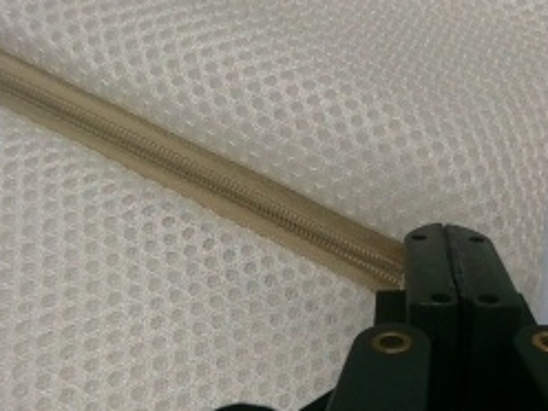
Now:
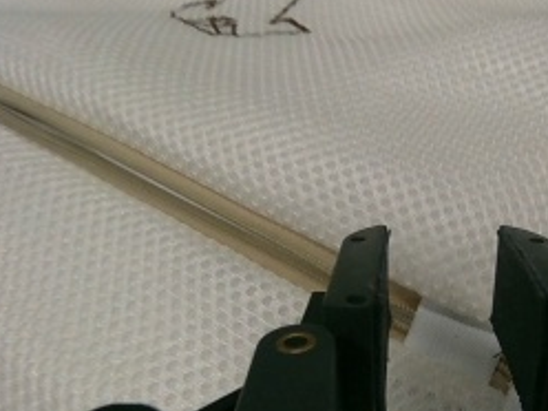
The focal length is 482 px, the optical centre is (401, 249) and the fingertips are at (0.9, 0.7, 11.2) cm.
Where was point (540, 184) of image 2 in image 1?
[539, 115]
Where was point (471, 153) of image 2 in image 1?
[467, 78]
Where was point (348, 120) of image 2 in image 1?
[344, 35]
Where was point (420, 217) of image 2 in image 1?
[405, 155]
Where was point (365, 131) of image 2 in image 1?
[366, 50]
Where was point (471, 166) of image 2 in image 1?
[462, 93]
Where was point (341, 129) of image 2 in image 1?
[338, 47]
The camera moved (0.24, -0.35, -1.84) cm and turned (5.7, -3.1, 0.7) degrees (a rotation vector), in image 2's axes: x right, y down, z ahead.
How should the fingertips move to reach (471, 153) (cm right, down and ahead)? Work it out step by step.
Same point in image 1: (467, 78)
Lens distortion: small
Without the rotation = (467, 78) rotated by (-5.7, 3.1, -0.7) degrees = (490, 128)
Shift in y = 128 - 153 = -25 px
Pixels from centre = 128 - 249 = -121 px
Depth = (focal length * move down - pixels from centre * move ahead) / shift = (482 * (-0.35) - (-121) * (-1.84)) / (-25) = (-168.7 - 222.64) / (-25) = -391.34 / (-25) = 15.7 cm
Right of the camera = (x - centre x) * depth / focal length = (471 - 401) * 15.7 / 482 = 2.3 cm
Down from the camera = (y - centre y) * depth / focal length = (153 - 249) * 15.7 / 482 = -3.1 cm
Offset = (right, down, depth) - fingertips = (2.3, -3.1, 15.7) - (0.9, 0.7, 11.2) = (1.4, -3.8, 4.5) cm
If I closed now, would that point be between the fingertips? no
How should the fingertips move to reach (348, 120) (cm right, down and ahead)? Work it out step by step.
Same point in image 1: (344, 35)
Lens distortion: small
Without the rotation = (344, 35) rotated by (-5.7, 3.1, -0.7) degrees = (370, 92)
Shift in y = 92 - 120 = -28 px
Pixels from centre = 92 - 249 = -157 px
Depth = (focal length * move down - pixels from centre * move ahead) / shift = (482 * (-0.35) - (-157) * (-1.84)) / (-28) = (-168.7 - 288.88) / (-28) = -457.58 / (-28) = 16.3 cm
Right of the camera = (x - centre x) * depth / focal length = (348 - 401) * 16.3 / 482 = -1.8 cm
Down from the camera = (y - centre y) * depth / focal length = (120 - 249) * 16.3 / 482 = -4.4 cm
Offset = (right, down, depth) - fingertips = (-1.8, -4.4, 16.3) - (0.9, 0.7, 11.2) = (-2.7, -5.1, 5.1) cm
If I closed now, would that point be between the fingertips? no
